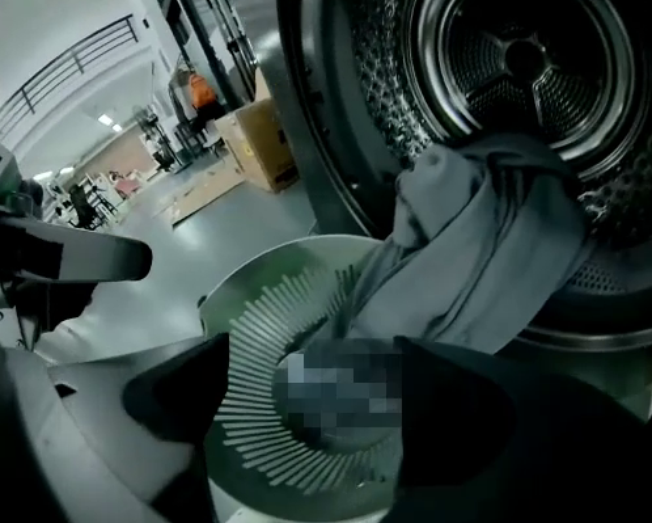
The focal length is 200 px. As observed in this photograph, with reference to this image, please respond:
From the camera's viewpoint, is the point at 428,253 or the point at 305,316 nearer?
the point at 428,253

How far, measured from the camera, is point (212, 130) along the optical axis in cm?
244.4

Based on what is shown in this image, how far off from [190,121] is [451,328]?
3728 millimetres

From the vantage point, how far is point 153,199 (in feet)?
6.739

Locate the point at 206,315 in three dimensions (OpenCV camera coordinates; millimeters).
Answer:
(-182, 86, 268)

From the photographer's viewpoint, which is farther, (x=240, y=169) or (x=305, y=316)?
(x=240, y=169)

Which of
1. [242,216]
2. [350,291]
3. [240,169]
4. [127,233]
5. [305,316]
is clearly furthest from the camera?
[127,233]

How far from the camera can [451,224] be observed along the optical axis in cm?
16.0

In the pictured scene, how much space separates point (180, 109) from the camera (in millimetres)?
2018

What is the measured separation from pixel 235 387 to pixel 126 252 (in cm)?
31.0

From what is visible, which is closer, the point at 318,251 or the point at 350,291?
the point at 318,251

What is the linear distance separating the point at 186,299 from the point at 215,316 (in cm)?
57.3

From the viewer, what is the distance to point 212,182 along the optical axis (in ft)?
5.049

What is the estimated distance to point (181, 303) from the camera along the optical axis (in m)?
0.683

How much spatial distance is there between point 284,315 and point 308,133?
33.8 cm

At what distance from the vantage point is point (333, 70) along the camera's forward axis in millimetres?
142

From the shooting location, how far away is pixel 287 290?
36.6 cm

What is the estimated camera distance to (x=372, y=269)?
0.814 ft

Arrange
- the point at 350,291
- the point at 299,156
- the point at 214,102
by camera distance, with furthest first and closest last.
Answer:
the point at 214,102 → the point at 350,291 → the point at 299,156

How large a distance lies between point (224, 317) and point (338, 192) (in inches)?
10.56

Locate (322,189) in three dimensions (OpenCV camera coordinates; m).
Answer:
(-0.004, -0.110, 0.286)

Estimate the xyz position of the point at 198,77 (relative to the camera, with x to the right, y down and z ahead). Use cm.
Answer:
(-155.4, -225.8, 152.7)

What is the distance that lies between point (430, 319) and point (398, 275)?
0.055 m
